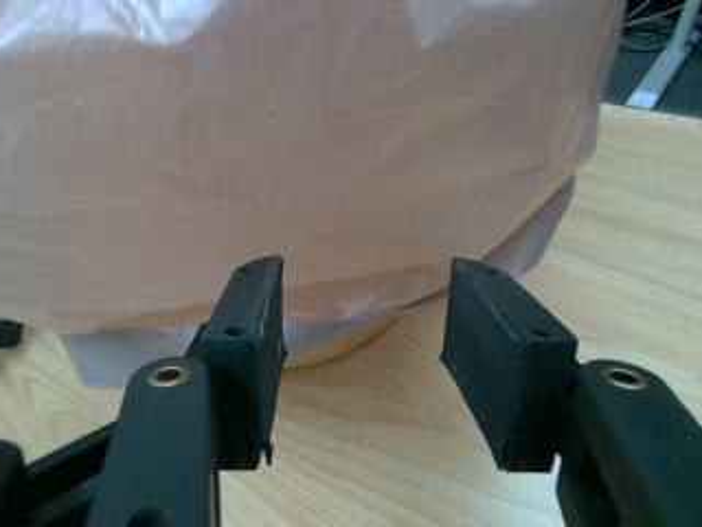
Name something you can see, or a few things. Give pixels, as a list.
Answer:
- bin (253, 174)

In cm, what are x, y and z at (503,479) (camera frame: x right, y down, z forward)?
(7.6, 10.8, 24.2)

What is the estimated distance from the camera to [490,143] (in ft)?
0.434

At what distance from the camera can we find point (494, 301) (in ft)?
0.278

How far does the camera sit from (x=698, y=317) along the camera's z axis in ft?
0.934

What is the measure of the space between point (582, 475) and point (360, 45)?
0.085 meters

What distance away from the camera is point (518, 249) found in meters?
0.193

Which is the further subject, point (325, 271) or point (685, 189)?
point (685, 189)

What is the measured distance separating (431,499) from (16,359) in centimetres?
31.5

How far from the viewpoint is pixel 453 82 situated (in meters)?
0.111

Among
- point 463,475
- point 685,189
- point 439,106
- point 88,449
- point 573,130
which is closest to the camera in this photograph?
point 88,449

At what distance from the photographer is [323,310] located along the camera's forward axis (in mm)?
166

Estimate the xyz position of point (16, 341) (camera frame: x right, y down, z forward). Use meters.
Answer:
(-0.255, 0.059, 0.345)

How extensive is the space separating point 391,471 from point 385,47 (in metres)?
0.218

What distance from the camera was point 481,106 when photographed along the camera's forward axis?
12.1 cm

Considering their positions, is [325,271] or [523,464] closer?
[523,464]

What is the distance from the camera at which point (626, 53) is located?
1642 millimetres

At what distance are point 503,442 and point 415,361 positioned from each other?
8.50 inches
